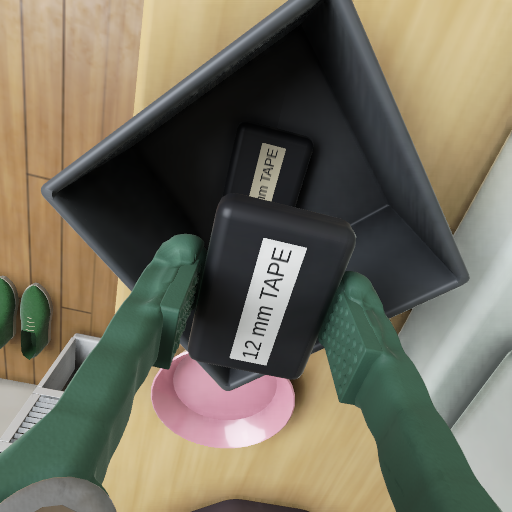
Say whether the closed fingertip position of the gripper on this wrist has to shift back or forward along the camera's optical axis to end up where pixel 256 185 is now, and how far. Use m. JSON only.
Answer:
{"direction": "forward", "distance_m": 0.084}

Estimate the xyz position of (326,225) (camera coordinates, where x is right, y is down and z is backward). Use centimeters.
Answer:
(2.2, -0.9, -11.3)

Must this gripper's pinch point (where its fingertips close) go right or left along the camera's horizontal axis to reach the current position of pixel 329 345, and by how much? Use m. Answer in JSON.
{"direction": "right", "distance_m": 0.022}

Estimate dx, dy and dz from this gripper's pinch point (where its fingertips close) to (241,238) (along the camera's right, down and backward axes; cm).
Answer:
(-0.8, -1.8, 2.2)

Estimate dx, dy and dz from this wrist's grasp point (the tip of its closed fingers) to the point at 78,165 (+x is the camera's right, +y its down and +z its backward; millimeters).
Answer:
(-69, -46, -1)

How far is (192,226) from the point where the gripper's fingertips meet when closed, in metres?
0.127

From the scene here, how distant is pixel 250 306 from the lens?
0.124 m

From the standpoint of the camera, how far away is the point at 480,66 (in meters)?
0.207

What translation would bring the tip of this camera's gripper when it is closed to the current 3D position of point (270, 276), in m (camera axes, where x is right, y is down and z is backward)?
(0.002, -0.006, 0.017)

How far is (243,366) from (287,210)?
6.1 cm

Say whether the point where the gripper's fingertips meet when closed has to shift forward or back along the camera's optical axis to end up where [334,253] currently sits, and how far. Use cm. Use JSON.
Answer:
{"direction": "back", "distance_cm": 2.1}

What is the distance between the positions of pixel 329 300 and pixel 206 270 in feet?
0.139

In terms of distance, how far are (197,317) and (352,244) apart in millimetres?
59

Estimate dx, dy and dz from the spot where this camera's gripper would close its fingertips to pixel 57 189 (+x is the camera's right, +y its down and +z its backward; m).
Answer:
(-0.080, -0.038, -0.007)

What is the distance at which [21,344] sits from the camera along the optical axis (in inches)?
48.34

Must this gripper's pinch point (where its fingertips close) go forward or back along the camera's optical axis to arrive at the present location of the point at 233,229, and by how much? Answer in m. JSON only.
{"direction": "back", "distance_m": 0.024}

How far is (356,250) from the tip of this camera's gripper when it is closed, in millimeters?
104

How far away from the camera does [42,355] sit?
1.347 metres

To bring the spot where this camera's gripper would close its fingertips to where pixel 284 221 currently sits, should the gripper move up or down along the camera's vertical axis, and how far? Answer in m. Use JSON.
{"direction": "up", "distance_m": 0.023}

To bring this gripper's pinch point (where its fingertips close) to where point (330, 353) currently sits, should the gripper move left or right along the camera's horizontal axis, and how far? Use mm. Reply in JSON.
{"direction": "right", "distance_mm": 22}
